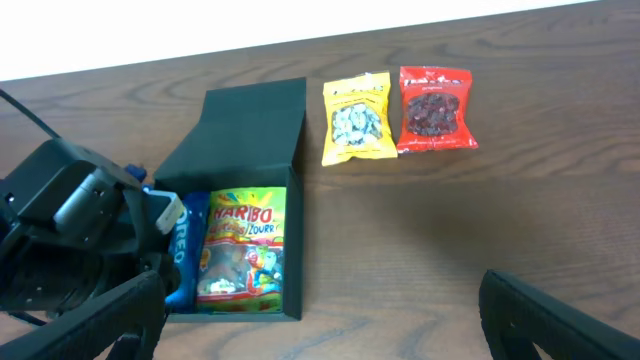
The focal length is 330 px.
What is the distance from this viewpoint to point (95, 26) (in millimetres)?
685

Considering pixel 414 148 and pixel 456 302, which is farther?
pixel 414 148

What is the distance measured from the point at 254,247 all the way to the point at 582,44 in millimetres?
623

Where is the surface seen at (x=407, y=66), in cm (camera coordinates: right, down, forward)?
(16.2, -20.0, 58.0)

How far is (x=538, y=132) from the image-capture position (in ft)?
1.546

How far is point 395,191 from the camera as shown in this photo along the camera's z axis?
46.6cm

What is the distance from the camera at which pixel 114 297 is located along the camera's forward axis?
3.01 inches

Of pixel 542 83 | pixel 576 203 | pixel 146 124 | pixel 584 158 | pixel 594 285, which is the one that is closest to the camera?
pixel 594 285

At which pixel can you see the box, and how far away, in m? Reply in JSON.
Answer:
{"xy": [250, 114], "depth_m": 0.579}

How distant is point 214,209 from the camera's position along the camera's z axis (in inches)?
19.02

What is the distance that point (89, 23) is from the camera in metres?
0.682

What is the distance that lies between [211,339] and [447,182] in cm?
38.0

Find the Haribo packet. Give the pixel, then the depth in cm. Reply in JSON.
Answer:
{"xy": [242, 249], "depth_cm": 44.2}

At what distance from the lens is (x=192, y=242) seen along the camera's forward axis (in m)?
0.444

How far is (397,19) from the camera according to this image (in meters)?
0.642

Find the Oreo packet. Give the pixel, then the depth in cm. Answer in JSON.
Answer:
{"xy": [188, 249], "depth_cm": 43.6}

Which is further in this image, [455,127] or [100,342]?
[455,127]

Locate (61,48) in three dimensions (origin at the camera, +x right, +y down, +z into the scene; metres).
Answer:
(-0.583, -0.296, 0.733)

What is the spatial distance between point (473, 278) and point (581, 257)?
0.419 feet

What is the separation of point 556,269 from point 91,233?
483mm
